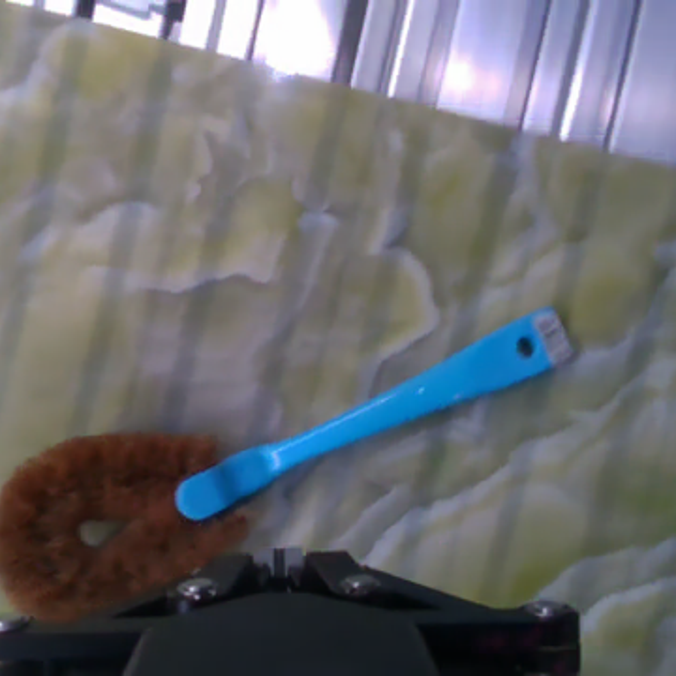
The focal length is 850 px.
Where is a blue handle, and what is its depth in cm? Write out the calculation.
Location: (395, 408)
Edges: (177, 508), (564, 330)
Span in the image = sqrt((564 - 177)^2 + (508 - 330)^2) = 426 px
Actual span: about 18.4 cm
Distance from the camera = focal length * actual span / span in the image = 850 * 18.4 / 426 = 36.7 cm
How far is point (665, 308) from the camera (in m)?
0.384
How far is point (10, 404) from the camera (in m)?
0.386
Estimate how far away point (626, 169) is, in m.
0.382
